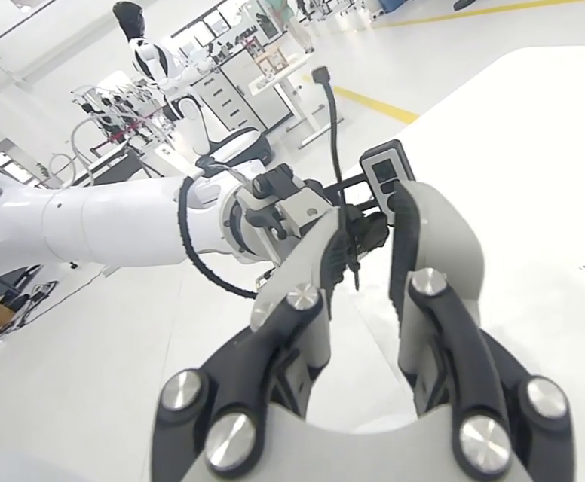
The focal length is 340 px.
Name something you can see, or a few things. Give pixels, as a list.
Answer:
- thin black zip tie [332, 135]

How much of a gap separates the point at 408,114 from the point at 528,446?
2441 millimetres

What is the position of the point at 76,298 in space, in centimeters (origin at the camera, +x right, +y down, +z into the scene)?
(-190.5, 48.5, 367.8)

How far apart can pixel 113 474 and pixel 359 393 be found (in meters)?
1.649

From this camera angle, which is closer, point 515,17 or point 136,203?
point 136,203

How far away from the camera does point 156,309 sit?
2.475m

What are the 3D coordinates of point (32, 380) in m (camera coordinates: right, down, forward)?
(-1.727, 0.928, 2.897)

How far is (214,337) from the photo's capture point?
1.835m

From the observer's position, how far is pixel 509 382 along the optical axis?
0.066 m

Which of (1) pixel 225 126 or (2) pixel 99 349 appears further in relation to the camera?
(1) pixel 225 126

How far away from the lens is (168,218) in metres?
0.351

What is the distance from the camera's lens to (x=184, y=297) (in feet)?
7.665

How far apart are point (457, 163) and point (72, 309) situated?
374.9cm

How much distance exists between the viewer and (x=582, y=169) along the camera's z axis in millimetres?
330

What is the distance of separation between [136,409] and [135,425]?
0.088 m

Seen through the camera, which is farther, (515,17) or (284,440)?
(515,17)

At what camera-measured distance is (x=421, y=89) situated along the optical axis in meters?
2.332

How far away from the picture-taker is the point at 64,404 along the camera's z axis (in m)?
2.340
